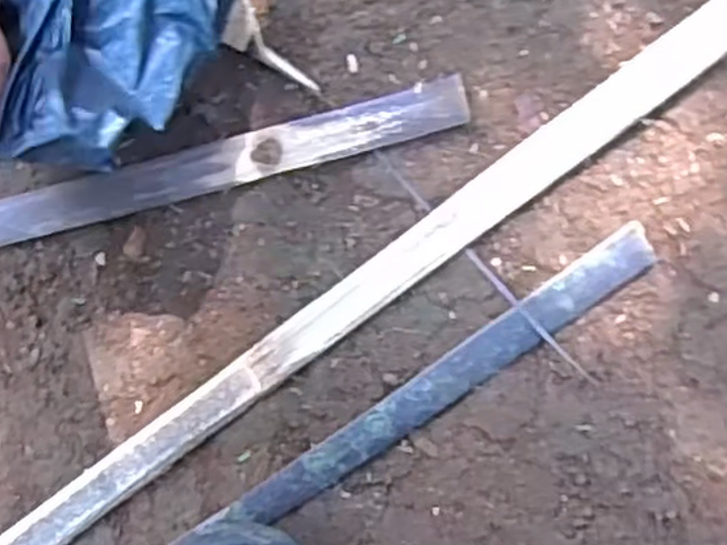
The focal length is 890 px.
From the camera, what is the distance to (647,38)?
53.3 centimetres

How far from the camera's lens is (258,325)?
1.794ft

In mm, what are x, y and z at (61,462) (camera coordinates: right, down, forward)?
(-194, 122, 559)

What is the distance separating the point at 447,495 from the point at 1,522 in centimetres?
28.5

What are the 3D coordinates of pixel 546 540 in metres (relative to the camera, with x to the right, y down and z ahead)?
(0.106, 0.157, 0.549)

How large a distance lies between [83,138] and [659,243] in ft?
1.094

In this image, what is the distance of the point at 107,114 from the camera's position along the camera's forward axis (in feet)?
1.333

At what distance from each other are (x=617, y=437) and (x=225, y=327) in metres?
0.240

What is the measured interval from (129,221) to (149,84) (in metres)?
0.128

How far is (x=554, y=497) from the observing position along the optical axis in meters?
0.548

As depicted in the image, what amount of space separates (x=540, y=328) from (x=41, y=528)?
332mm

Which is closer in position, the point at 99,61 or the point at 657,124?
the point at 99,61

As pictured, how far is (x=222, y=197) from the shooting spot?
546mm

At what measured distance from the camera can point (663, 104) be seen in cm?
52.5

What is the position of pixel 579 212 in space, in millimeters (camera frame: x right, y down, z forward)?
(124, -36, 536)

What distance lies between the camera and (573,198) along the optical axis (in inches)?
21.07

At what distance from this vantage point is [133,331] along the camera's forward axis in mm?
550

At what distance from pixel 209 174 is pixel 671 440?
312 mm

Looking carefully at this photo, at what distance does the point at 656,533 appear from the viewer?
0.549 metres

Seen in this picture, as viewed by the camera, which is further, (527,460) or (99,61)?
(527,460)

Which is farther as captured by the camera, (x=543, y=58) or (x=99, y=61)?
(x=543, y=58)
